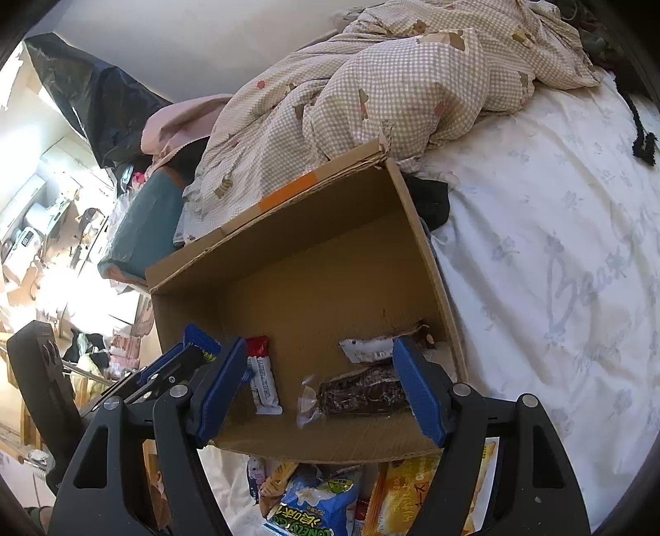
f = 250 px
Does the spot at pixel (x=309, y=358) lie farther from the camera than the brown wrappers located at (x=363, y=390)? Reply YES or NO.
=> YES
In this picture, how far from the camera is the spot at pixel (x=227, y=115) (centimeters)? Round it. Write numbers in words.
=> Fifty-three centimetres
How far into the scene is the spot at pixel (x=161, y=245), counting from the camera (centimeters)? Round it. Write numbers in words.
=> Sixty centimetres
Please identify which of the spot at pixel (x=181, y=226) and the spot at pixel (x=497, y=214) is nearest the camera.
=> The spot at pixel (x=497, y=214)
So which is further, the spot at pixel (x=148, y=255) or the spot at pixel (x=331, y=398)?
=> The spot at pixel (x=148, y=255)
